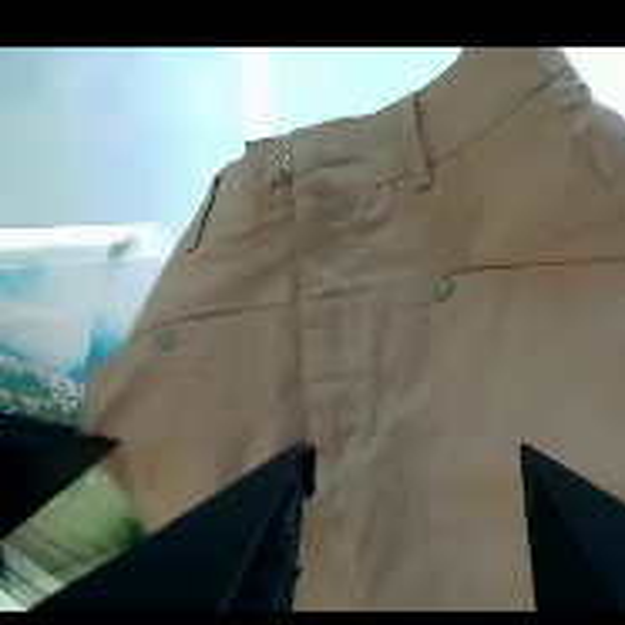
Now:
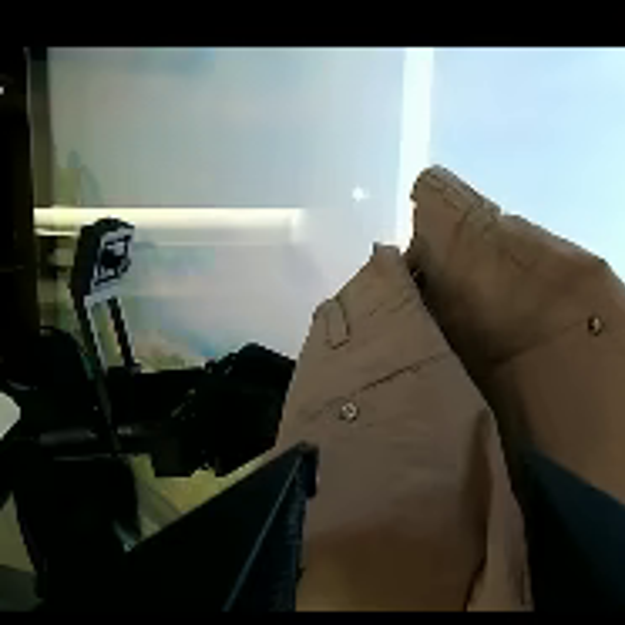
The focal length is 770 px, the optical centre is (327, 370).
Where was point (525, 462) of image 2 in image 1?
on the gripper
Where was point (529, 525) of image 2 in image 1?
on the gripper
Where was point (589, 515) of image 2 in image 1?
on the gripper
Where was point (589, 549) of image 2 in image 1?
on the gripper
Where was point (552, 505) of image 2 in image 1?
on the gripper
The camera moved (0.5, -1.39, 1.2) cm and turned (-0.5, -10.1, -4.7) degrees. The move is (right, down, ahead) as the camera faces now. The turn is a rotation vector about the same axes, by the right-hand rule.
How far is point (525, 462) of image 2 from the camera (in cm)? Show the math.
Same point in image 1: it moves with the camera, so can't triangulate
Estimated depth ≈ 15.7 cm
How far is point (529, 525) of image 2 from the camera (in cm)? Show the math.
Same point in image 1: it moves with the camera, so can't triangulate
Estimated depth ≈ 15.4 cm
